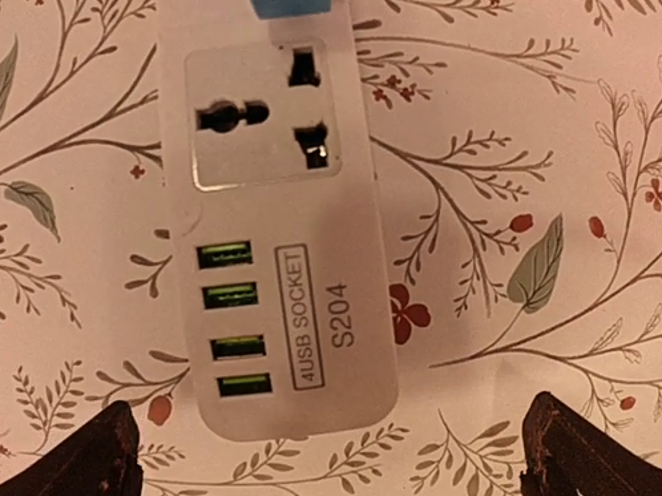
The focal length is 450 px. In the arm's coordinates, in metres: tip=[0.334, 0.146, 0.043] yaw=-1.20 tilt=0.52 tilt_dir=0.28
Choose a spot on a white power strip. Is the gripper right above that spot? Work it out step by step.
White power strip: pixel (267, 164)
Going straight down, the gripper lands at: (329, 420)
Gap right in the picture ≈ -0.013 m
Gap up in the picture ≈ 0.061 m
Picture right, in the arm's axes = (cos(yaw), sin(yaw)) = (cos(-1.20), sin(-1.20)) = (0.362, -0.932)
Picture up, in the arm's axes = (-sin(yaw), cos(yaw)) = (0.932, 0.362)
Move = gap right × picture right + gap up × picture up = -0.013 × (0.362, -0.932) + 0.061 × (0.932, 0.362) = (0.052, 0.034) m
New position = tip + move = (0.334, 0.146) + (0.052, 0.034) = (0.386, 0.180) m
Length of the move = √(0.052² + 0.034²) = 0.062 m
Lined up (within 0.02 m)? 0.062 ≥ 0.02, so no
